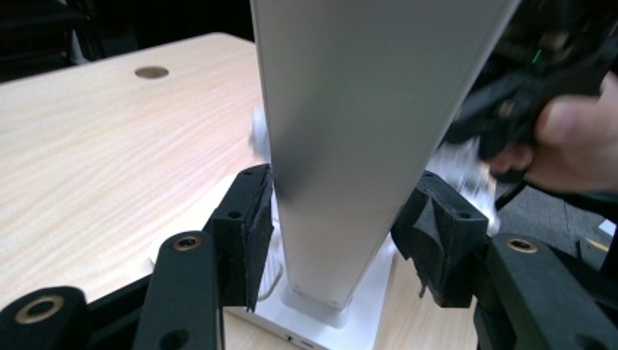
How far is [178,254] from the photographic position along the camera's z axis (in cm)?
6.7

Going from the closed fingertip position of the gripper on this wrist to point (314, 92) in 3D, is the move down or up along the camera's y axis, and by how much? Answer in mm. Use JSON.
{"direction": "up", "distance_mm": 23}

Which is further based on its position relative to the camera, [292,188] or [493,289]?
[292,188]

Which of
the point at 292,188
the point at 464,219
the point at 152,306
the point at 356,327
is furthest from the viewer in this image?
the point at 356,327

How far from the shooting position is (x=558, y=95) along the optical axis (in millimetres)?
153

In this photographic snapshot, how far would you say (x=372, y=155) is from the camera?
0.238 feet

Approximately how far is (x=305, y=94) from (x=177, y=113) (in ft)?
1.283

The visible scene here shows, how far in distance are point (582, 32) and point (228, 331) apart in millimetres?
260

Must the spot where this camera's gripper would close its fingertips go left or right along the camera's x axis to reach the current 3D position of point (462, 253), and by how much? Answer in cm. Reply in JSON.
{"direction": "right", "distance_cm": 2.7}

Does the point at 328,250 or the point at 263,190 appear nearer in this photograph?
the point at 263,190

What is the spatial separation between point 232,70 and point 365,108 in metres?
0.532

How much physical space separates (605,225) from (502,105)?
5.844 feet

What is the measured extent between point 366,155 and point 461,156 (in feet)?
0.423

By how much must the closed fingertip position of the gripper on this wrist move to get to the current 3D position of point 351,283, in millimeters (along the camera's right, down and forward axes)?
(12, 50, 51)

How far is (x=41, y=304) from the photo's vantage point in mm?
56

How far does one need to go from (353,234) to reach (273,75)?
6.2cm

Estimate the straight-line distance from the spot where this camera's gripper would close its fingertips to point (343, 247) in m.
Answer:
0.025

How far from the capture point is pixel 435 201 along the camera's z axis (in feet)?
0.276

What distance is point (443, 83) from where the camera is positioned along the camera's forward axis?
0.053m

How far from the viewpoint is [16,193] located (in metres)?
0.270

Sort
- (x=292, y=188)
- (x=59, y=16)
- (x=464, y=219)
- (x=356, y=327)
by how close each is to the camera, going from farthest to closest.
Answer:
(x=59, y=16) > (x=356, y=327) > (x=292, y=188) > (x=464, y=219)

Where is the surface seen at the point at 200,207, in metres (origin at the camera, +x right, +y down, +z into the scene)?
(-0.095, 0.030, 0.279)

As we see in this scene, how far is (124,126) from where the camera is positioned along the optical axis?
371 mm

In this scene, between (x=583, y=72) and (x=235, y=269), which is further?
(x=583, y=72)

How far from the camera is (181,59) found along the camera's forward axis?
0.553m

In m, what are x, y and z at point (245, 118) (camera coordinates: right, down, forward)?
(-0.083, -0.075, 0.426)

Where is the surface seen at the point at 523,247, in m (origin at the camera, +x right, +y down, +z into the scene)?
(0.048, 0.016, 0.070)
